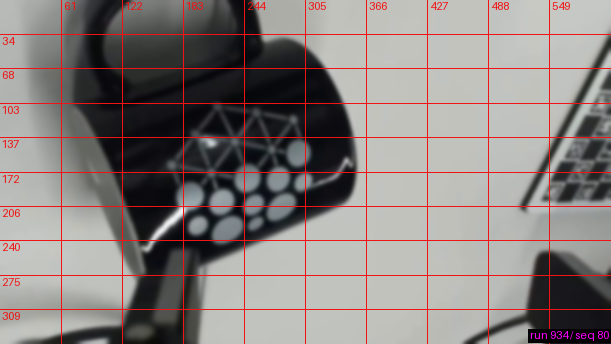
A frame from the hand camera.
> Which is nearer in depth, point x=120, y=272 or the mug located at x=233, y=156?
Of point x=120, y=272 and the mug located at x=233, y=156, the lower depth value goes to the mug located at x=233, y=156.
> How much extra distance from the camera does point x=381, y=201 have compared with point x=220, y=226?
Relative to point x=220, y=226, point x=381, y=201 is further back by 0.204 m.
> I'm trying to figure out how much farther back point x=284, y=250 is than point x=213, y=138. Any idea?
Behind point x=213, y=138, at a greater camera distance, sits point x=284, y=250, by 0.177 m.
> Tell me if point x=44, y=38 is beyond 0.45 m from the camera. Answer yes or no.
no
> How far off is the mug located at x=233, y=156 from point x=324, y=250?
The vector from point x=324, y=250 to the mug located at x=233, y=156 has a length of 0.212 m.
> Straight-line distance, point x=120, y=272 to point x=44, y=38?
The real-world distance between point x=120, y=272 and point x=44, y=38 is approximately 0.143 m.
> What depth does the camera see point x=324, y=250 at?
The camera depth at point x=324, y=250 is 0.431 m.
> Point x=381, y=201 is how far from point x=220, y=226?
The segment joining point x=220, y=226 and point x=381, y=201 has a length of 0.221 m.
